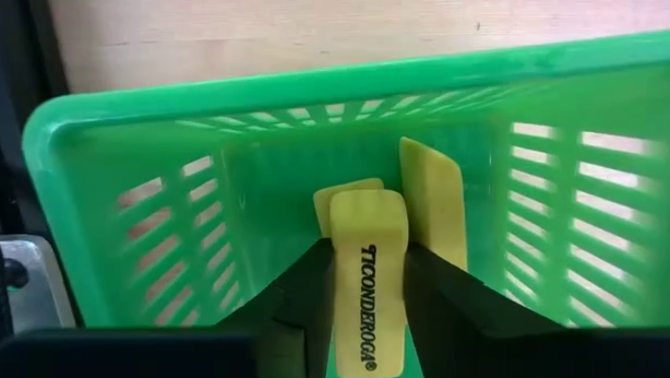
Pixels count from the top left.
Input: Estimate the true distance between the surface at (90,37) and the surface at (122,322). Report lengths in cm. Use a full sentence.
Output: As the crow flies, the surface at (90,37) to the surface at (122,322) is 8.7 cm.
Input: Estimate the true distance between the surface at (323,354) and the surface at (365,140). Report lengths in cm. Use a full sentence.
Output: As the crow flies, the surface at (323,354) to the surface at (365,140) is 6.3 cm.
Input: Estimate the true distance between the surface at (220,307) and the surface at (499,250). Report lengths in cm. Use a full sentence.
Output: As the crow flies, the surface at (220,307) to the surface at (499,250) is 9.3 cm.
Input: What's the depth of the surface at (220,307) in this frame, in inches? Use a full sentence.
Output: From where the picture was taken, the surface at (220,307) is about 4.1 in away.
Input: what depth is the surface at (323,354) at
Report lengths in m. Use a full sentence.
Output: From the lens, the surface at (323,354) is about 0.082 m away.
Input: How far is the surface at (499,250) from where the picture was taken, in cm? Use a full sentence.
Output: The surface at (499,250) lies at roughly 12.0 cm from the camera.
